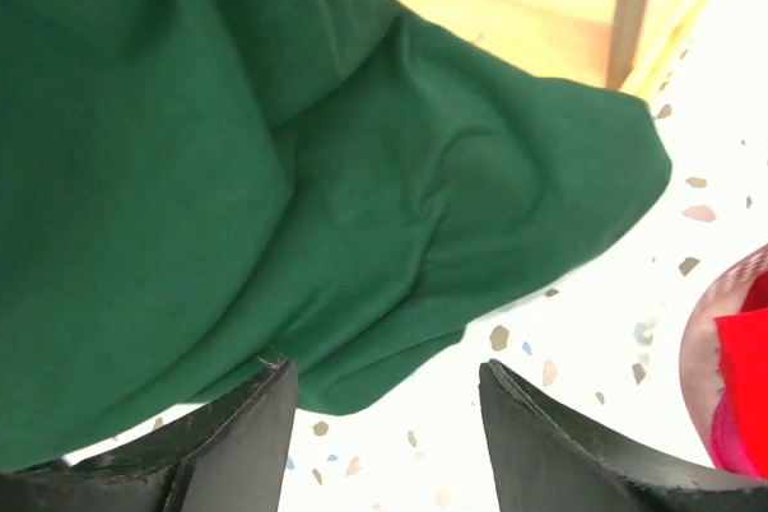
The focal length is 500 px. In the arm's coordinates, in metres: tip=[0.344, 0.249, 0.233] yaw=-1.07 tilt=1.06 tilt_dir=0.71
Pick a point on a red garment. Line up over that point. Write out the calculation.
Red garment: pixel (752, 334)
Where the gripper would land: (497, 378)
Gap right in the picture ≈ 0.124 m
Gap up in the picture ≈ 0.016 m
Picture right, in the arm's axes = (cos(yaw), sin(yaw)) = (cos(-1.07), sin(-1.07)) = (0.480, -0.877)
Picture up, in the arm's axes = (-sin(yaw), cos(yaw)) = (0.877, 0.480)
Move = gap right × picture right + gap up × picture up = 0.124 × (0.480, -0.877) + 0.016 × (0.877, 0.480) = (0.074, -0.101) m
Target = tip + move = (0.344, 0.249) + (0.074, -0.101) = (0.418, 0.148) m
Distance to move = √(0.074² + (-0.101)²) = 0.125 m
Lined up already (within 0.02 m)? 0.125 ≥ 0.02, so no
